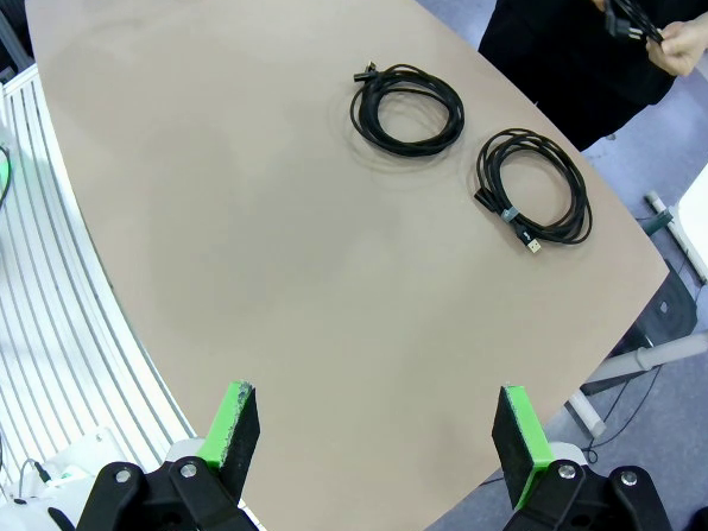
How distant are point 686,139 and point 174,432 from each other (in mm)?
2670

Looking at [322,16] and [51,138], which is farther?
[51,138]

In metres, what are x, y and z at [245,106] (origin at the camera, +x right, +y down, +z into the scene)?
(-0.141, -0.206, 0.515)

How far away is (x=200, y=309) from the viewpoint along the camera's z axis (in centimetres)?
42.5

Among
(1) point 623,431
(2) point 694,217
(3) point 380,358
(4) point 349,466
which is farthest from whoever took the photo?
(1) point 623,431

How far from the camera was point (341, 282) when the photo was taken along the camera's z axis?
44.7 centimetres

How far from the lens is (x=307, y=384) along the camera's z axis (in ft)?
1.34

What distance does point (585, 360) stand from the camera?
0.44 metres

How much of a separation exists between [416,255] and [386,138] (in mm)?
148

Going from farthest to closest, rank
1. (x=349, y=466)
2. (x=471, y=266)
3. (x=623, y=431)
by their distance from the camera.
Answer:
(x=623, y=431) → (x=471, y=266) → (x=349, y=466)

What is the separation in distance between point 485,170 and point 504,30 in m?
0.38

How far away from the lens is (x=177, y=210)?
459 millimetres

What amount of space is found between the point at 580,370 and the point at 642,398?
1.27 m

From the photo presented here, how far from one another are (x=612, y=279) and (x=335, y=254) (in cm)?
35.3

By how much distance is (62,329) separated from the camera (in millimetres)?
536

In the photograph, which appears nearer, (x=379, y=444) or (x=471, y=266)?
(x=379, y=444)

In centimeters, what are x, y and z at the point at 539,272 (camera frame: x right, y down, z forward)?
(21.9, 0.8, 47.2)

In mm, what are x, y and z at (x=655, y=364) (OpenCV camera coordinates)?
(732, 238, 836)

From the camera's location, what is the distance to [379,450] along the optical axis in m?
0.39

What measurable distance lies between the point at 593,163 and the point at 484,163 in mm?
1503

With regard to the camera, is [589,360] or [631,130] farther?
[631,130]

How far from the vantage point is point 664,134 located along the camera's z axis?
1802 mm

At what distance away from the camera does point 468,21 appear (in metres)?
1.91
